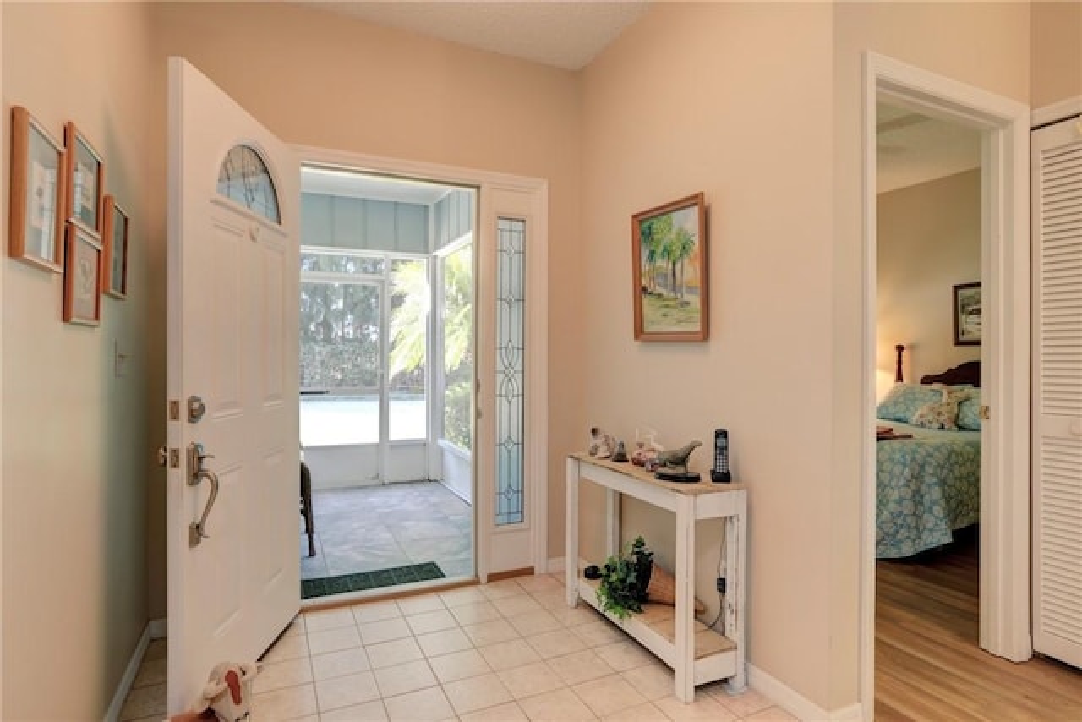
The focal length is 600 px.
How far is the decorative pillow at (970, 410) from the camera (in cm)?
432.0
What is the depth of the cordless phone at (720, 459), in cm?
233.2
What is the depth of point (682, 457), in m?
2.43
